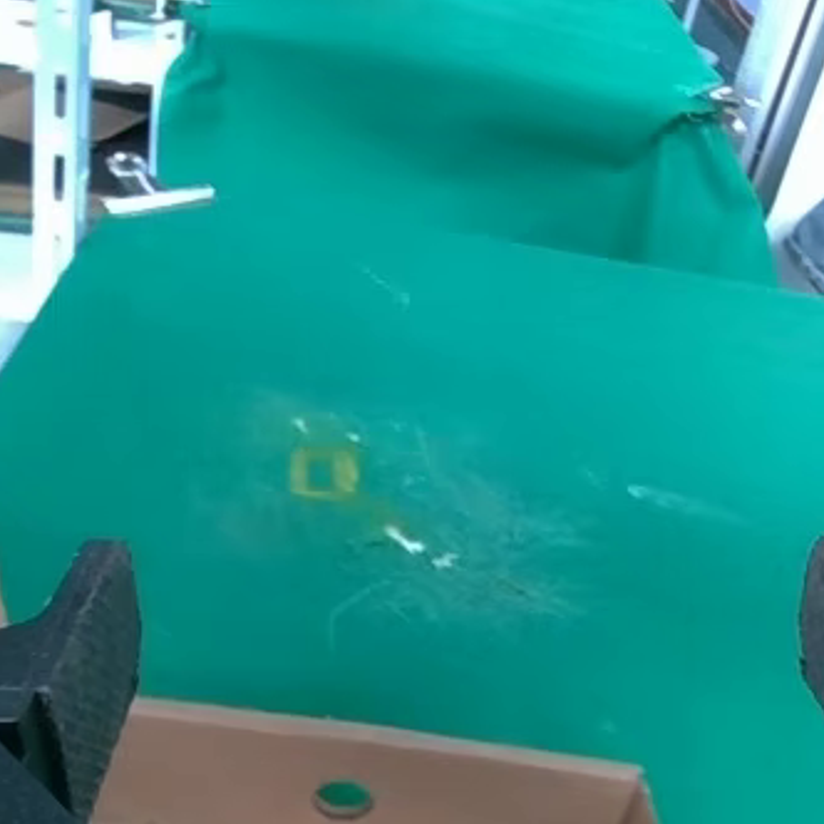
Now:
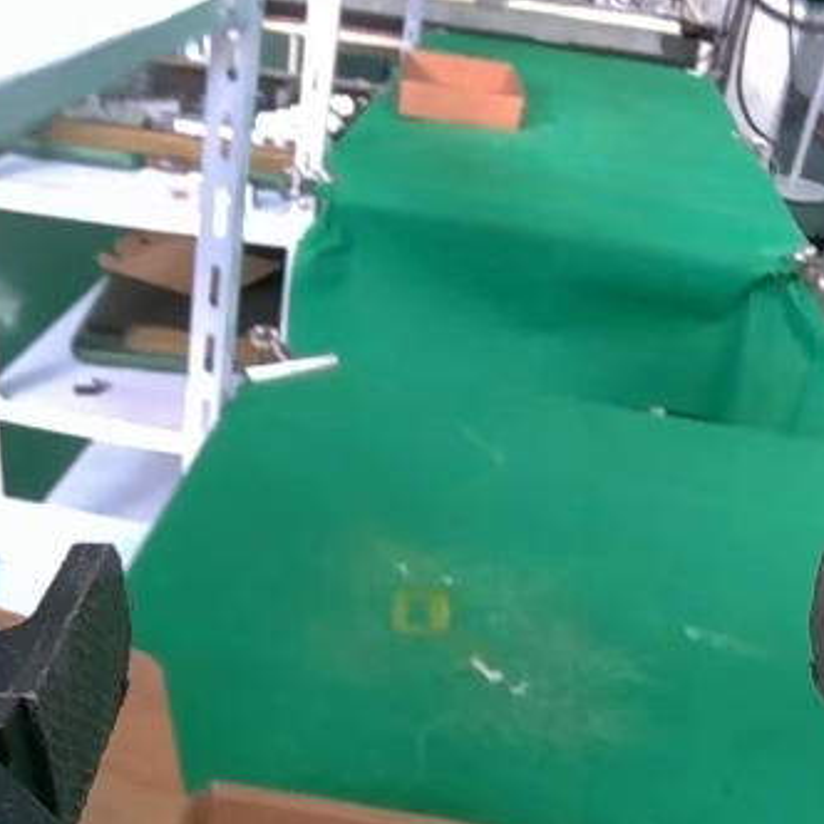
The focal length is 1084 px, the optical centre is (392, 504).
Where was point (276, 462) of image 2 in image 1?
[144, 305]
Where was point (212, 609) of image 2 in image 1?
[68, 477]
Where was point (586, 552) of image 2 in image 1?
[511, 404]
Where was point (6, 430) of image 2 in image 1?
out of view
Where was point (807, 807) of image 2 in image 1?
[777, 684]
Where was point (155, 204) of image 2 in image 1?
out of view
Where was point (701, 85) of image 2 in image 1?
out of view
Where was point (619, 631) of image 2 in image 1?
[553, 492]
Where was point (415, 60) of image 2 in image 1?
out of view
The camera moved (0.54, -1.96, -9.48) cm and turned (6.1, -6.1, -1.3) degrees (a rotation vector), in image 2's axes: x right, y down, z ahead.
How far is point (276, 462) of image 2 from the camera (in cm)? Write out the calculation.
In image 1: (144, 305)
Lens distortion: small
With the camera's turn undone = (144, 305) rotated by (-6.1, 6.1, 1.3) degrees = (269, 421)
Shift in y = 421 - 462 = -41 px
Pixels from centre = 421 - 504 = -83 px
Depth = (focal length * move down - pixels from centre * move ahead) / shift = (1084 * (-1.96) - (-83) * (-9.48)) / (-41) = (-2124.64 - 786.84) / (-41) = -2911.48 / (-41) = 71.0 cm
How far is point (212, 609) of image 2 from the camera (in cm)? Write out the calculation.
In image 1: (68, 477)
Lens distortion: small
With the camera's turn undone = (68, 477) rotated by (-6.1, 6.1, 1.3) degrees = (189, 586)
Shift in x = 189 - 212 = -23 px
Pixels from centre = 189 - 392 = -203 px
Depth = (focal length * move right - pixels from centre * move ahead) / shift = (1084 * 0.54 - (-203) * (-9.48)) / (-23) = (585.36 - 1924.44) / (-23) = -1339.08 / (-23) = 58.2 cm
